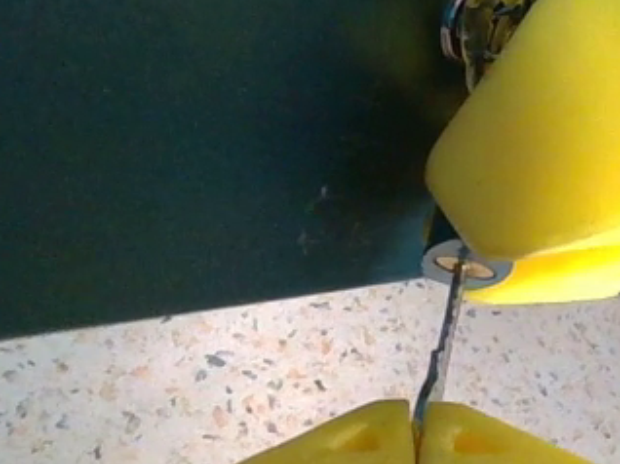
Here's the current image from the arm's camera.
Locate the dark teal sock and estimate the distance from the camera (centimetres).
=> I don't see any dark teal sock in this image.
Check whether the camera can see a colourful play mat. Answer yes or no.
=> No.
